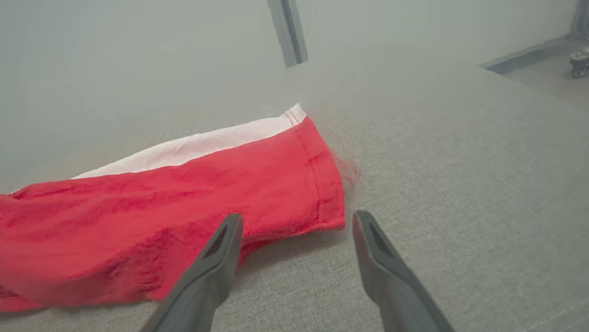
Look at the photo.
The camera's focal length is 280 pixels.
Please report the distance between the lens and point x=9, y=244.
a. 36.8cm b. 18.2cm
b. 18.2cm

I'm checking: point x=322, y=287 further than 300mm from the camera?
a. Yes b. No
b. No

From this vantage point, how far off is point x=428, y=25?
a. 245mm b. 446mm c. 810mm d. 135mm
c. 810mm

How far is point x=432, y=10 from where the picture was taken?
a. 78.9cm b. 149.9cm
a. 78.9cm

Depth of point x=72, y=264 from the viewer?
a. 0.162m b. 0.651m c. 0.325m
a. 0.162m

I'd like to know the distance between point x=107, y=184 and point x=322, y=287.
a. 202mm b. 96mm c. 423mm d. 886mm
a. 202mm

